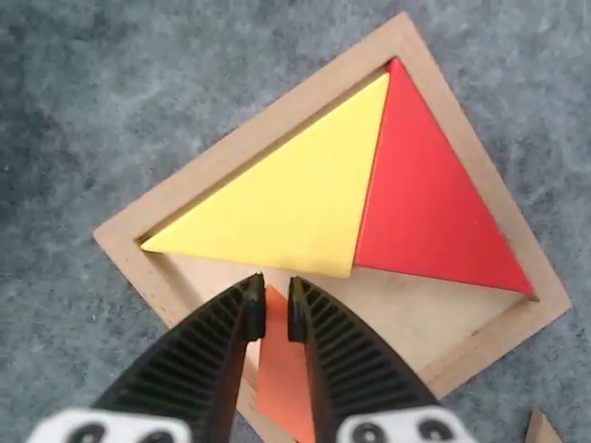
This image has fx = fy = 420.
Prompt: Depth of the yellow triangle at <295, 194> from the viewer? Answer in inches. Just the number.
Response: 5.4

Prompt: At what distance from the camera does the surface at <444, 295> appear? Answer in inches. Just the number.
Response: 6.2

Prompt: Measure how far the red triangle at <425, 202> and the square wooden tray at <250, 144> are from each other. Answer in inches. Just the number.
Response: 2.4

